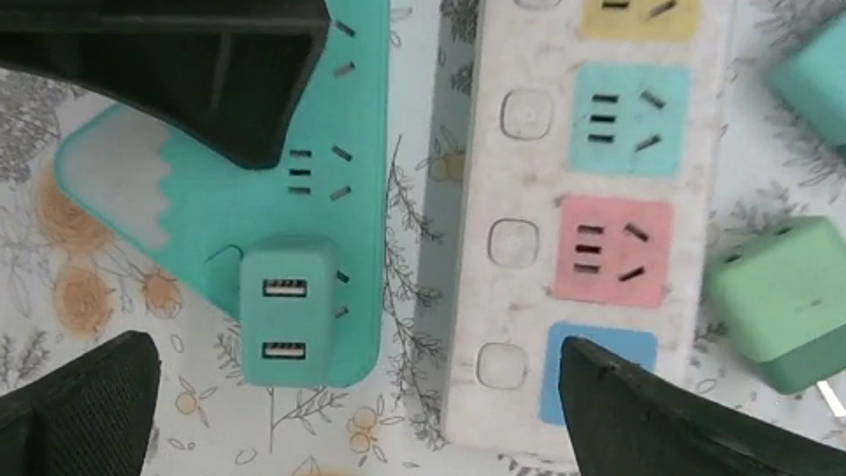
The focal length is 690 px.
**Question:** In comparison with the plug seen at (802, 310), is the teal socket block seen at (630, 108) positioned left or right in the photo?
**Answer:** left

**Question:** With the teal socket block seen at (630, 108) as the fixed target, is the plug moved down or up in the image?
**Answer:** up

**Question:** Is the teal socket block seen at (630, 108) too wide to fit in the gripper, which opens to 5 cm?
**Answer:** No

